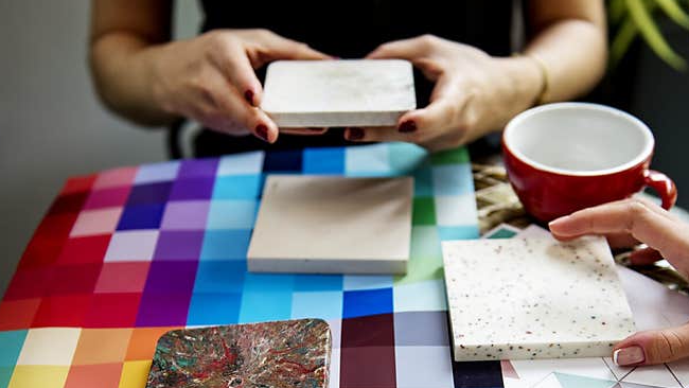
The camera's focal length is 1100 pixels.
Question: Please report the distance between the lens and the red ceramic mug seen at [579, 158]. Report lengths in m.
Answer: Close to 0.626 m.

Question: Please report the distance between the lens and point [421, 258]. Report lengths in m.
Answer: Close to 0.600 m.

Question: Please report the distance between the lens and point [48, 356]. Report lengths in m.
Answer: Close to 0.557 m.

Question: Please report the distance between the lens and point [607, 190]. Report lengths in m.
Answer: Close to 0.576 m.

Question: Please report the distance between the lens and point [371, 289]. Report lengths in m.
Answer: Close to 0.582 m.

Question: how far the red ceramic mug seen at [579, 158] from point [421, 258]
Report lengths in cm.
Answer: The distance is about 11.1 cm.

